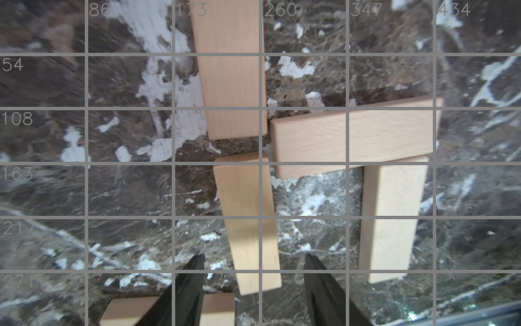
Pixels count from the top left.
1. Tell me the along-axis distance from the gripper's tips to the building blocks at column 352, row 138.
about 27 millimeters
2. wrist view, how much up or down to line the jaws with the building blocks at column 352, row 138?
56 millimeters up
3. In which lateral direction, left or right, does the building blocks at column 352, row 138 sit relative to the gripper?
right
